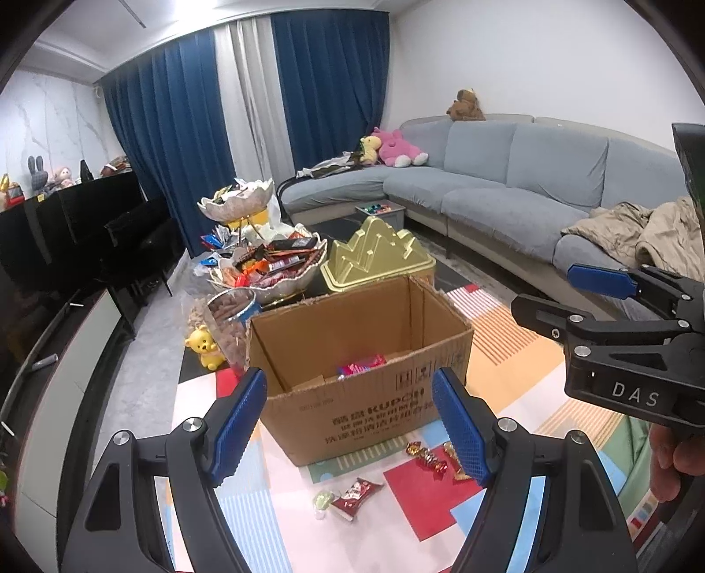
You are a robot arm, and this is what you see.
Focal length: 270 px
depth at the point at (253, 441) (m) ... 0.34
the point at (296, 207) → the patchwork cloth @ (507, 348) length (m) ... 1.75
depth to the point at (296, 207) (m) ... 1.85
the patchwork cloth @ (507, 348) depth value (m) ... 0.41
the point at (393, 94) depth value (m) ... 2.34
